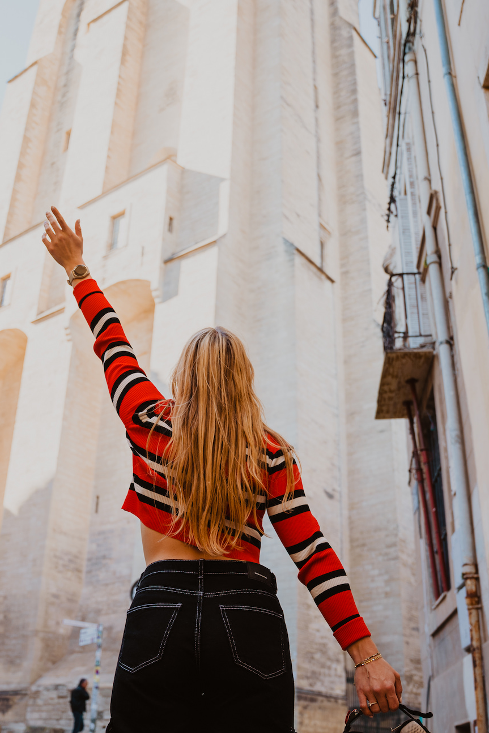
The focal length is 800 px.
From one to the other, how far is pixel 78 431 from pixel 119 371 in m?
19.9

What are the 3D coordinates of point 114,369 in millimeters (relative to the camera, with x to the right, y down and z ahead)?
(-354, 11, 2168)

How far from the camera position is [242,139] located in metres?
23.6

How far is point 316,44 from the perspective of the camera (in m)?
28.3

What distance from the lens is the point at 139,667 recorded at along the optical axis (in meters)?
1.65

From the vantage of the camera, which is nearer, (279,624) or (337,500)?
(279,624)

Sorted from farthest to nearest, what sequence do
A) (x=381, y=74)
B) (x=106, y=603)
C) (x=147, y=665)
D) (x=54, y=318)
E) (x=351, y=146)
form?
(x=351, y=146)
(x=54, y=318)
(x=106, y=603)
(x=381, y=74)
(x=147, y=665)

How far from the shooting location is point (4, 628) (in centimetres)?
1957

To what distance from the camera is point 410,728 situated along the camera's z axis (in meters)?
1.94

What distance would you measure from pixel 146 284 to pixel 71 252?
20.2m

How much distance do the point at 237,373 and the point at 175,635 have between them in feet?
2.24

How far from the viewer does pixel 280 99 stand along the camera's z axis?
2395 centimetres

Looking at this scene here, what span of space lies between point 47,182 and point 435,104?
23098mm

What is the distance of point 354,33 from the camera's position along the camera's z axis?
29942 mm

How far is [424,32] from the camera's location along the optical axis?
9.50 m

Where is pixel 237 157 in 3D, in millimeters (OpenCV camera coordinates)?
(-197, -5947, 23095)

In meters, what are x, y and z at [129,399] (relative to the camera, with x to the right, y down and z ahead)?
(-0.30, 0.09, 2.06)

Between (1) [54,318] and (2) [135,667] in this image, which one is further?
(1) [54,318]

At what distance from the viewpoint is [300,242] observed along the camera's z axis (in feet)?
73.0

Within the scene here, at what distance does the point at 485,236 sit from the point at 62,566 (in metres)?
16.1

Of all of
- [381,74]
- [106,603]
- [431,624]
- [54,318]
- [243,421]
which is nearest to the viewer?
[243,421]

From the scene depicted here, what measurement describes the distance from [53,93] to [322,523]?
21888mm

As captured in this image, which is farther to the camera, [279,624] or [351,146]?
[351,146]
